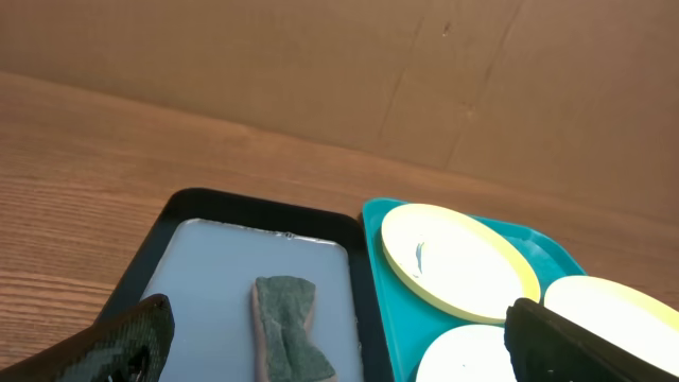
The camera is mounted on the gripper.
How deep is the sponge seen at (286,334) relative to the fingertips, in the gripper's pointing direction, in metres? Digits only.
0.104

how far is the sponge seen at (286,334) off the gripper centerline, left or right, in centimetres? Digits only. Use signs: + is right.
-3.8

